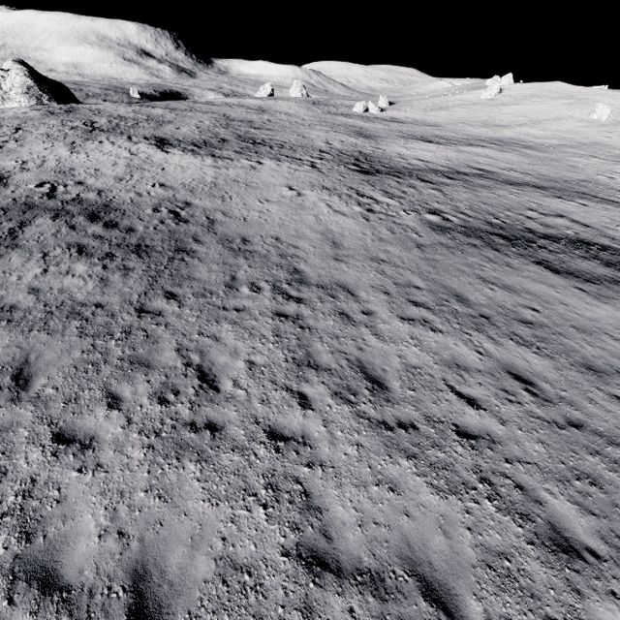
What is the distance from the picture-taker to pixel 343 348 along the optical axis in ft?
28.6

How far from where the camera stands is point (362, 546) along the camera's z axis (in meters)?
4.99

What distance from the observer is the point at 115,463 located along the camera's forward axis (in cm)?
571

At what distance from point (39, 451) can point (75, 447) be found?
58cm

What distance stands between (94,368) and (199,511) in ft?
14.6

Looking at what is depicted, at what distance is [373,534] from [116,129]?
42566 millimetres

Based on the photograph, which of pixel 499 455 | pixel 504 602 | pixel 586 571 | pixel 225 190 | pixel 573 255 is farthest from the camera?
pixel 225 190

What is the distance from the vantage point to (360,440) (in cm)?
649

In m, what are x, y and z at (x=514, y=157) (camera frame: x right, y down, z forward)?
(25.34, -18.87, 38.34)

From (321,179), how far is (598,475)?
2241cm

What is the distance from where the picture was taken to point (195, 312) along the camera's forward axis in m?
9.45

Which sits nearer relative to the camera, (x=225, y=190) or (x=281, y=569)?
(x=281, y=569)

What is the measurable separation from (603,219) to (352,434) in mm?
25854

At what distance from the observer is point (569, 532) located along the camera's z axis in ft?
17.8

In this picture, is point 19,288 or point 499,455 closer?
point 499,455

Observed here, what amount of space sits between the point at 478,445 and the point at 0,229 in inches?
730

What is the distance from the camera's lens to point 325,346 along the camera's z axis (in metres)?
8.72

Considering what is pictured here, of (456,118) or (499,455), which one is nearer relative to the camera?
(499,455)

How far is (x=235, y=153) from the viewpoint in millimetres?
28766

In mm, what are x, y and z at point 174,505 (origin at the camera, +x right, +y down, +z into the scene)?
(-2285, 3301, 5242)

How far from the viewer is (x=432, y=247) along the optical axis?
14969mm

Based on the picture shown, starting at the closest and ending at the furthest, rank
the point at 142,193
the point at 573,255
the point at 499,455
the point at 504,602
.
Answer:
the point at 504,602 → the point at 499,455 → the point at 573,255 → the point at 142,193

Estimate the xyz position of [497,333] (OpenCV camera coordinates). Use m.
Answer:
(5.96, 0.75, 9.86)
